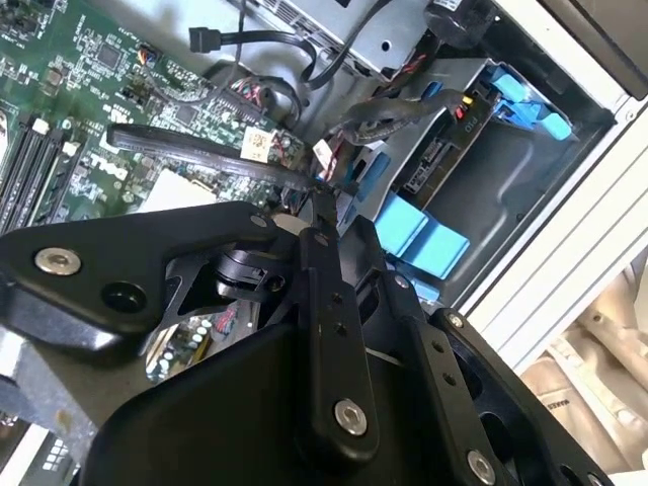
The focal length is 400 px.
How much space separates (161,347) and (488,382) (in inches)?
12.49

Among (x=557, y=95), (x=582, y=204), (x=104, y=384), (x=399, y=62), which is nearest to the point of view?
(x=104, y=384)

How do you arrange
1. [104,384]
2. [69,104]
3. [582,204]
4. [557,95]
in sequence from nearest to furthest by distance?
[104,384] < [557,95] < [69,104] < [582,204]

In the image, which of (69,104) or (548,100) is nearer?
(548,100)

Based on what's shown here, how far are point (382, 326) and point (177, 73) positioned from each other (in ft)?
0.812

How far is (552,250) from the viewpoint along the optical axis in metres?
0.418

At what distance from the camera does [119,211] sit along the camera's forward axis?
1.008 ft

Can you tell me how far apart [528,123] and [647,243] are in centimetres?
34.0

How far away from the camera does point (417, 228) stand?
7.94 inches

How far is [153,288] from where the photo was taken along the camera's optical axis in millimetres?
72

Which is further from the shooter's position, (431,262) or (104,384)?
(431,262)

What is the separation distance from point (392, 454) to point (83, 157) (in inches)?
11.92

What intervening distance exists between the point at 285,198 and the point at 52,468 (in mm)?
256

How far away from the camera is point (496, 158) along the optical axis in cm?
25.2

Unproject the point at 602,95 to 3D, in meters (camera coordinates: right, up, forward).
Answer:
(0.124, 0.065, 0.175)

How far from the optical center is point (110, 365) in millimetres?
65

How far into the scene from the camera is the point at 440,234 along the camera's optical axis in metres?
0.207

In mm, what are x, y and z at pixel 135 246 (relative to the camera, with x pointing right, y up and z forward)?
(-37, -1, 79)

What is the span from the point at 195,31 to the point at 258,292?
0.659 ft

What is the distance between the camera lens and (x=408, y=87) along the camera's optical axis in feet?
0.771

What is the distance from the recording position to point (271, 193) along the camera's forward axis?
1.042 feet

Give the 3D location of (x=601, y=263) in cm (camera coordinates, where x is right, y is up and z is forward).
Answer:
(30.8, -2.4, 43.7)

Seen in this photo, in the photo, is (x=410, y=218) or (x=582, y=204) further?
(x=582, y=204)
